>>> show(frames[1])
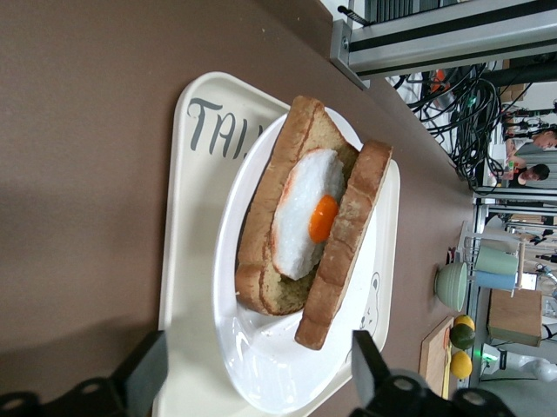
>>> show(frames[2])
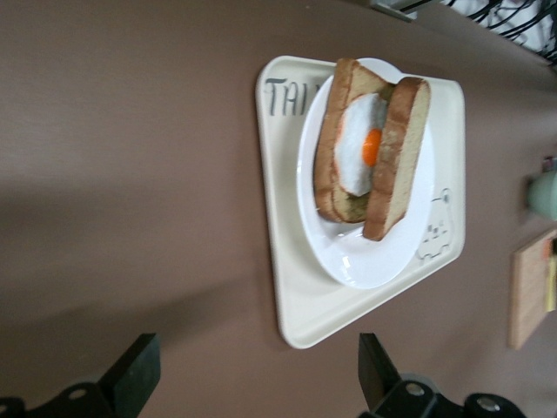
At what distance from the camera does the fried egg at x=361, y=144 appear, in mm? ~291mm
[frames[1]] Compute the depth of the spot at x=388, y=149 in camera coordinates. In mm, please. ~219mm
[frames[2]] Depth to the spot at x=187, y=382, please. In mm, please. ~251mm
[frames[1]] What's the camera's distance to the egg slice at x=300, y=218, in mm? ~211mm
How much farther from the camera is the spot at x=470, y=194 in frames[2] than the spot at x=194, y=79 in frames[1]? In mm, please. 386mm
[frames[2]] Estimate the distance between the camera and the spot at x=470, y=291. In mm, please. ~604mm
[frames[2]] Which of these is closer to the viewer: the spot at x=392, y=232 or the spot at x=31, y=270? the spot at x=31, y=270
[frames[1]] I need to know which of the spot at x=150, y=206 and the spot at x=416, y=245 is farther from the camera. the spot at x=416, y=245
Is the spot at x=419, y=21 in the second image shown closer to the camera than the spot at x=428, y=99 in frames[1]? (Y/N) Y
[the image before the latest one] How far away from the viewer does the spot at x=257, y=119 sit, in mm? ~239mm
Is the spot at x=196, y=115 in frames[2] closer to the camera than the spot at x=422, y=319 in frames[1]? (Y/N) Y
